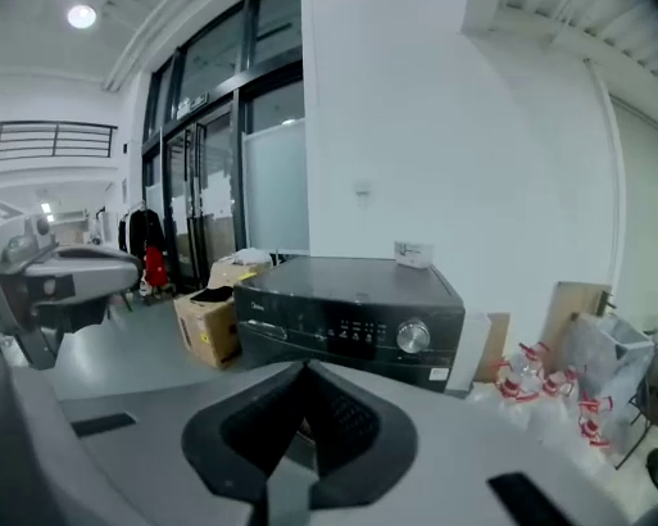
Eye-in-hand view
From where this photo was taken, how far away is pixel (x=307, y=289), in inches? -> Along the camera's viewing axis, pixel (x=307, y=289) is 18.6 in out.
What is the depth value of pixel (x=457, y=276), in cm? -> The camera is separated from pixel (x=457, y=276) by 110.4 cm.
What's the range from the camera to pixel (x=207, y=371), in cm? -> Along the camera's viewing axis, pixel (x=207, y=371) is 112.7 cm out.
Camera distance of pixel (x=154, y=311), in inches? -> Pixel (x=154, y=311) sits 75.1 in from the camera.
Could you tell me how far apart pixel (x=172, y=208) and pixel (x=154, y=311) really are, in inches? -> The 3D distance between pixel (x=172, y=208) and pixel (x=154, y=311) comes to 58.3 in.
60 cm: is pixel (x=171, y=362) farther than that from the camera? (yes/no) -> Yes.
